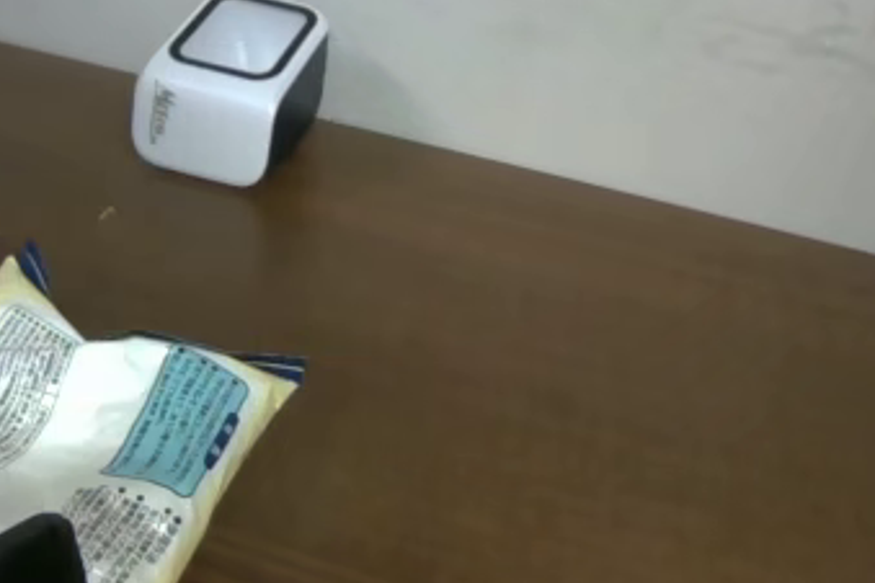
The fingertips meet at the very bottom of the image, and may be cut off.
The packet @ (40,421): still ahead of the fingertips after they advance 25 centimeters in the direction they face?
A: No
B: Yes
A
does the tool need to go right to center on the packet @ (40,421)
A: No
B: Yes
A
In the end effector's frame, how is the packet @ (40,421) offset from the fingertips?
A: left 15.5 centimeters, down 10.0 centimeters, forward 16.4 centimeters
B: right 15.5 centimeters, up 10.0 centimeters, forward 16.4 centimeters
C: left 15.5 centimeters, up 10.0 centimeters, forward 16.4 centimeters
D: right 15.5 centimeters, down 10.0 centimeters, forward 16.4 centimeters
A
